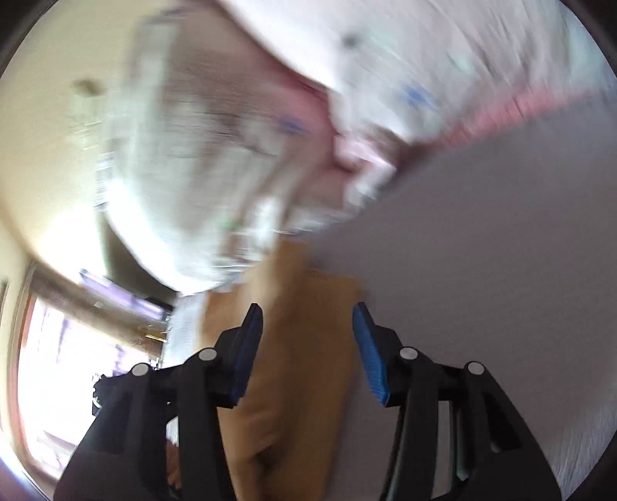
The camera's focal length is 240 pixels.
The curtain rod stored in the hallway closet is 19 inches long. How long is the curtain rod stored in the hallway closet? 19 inches
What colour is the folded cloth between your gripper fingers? The folded cloth is tan.
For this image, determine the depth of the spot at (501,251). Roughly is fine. It's roughly 14 centimetres from the lens.
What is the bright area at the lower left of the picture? It is a window with daylight coming through.
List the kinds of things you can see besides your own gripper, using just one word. Fabrics
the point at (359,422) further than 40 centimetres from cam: No
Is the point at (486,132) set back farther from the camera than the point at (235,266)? No
